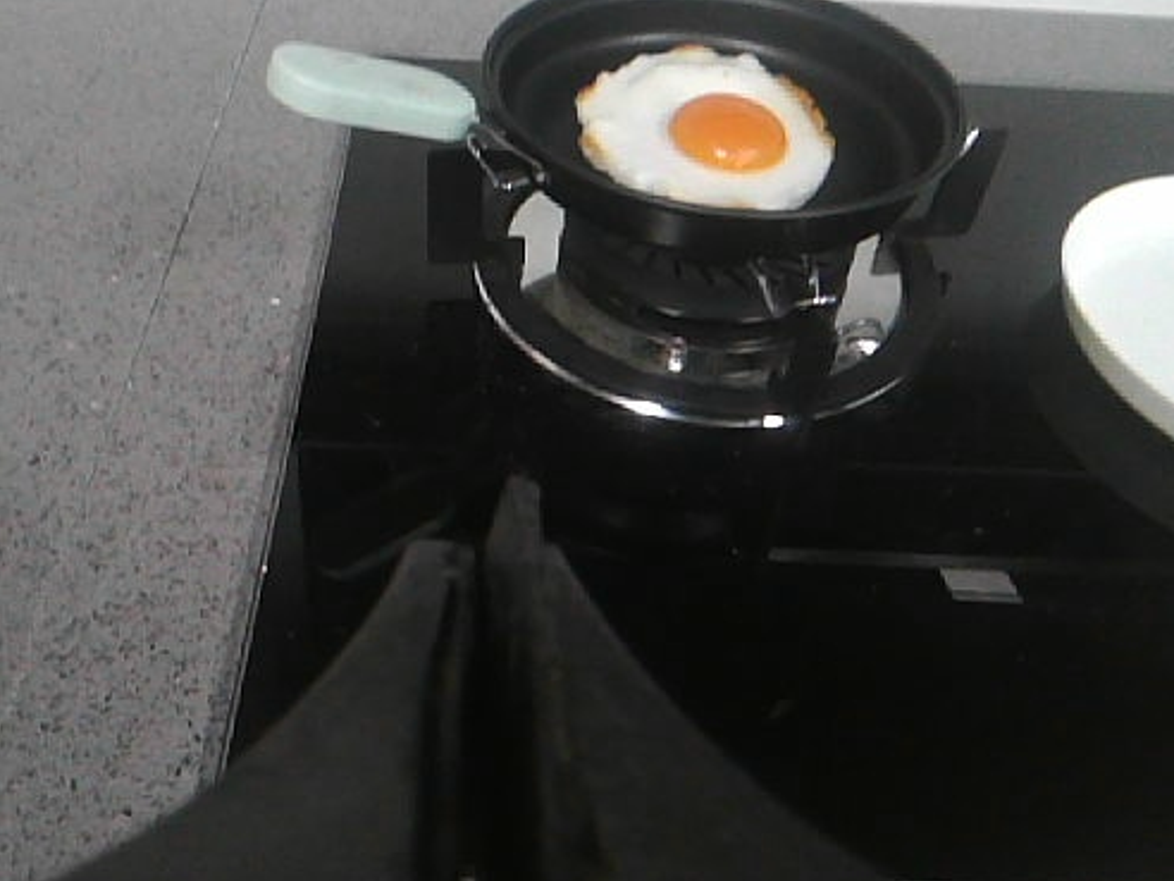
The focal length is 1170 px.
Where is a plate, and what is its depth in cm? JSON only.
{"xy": [1158, 256], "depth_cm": 47.6}
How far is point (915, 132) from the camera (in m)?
0.41
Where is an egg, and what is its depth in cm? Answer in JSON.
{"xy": [693, 125], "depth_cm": 40.5}
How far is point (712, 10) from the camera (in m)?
0.47
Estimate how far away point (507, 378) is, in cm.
42.0
